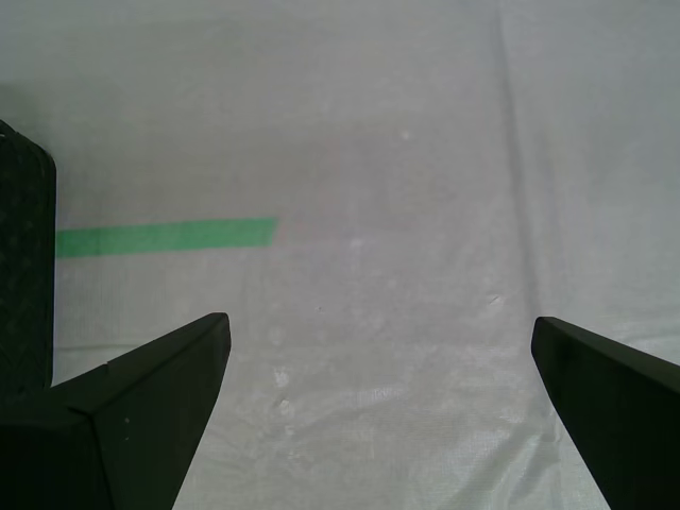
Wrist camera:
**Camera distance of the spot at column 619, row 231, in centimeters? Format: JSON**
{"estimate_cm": 26.9}

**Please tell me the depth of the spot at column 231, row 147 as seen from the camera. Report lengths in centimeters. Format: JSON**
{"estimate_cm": 27.8}

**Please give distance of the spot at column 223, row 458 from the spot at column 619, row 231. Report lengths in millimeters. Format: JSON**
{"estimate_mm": 292}

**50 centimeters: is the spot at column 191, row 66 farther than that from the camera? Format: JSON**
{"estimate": false}

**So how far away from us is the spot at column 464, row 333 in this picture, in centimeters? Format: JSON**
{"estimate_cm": 25.9}

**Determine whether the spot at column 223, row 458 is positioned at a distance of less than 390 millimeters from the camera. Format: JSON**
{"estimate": true}

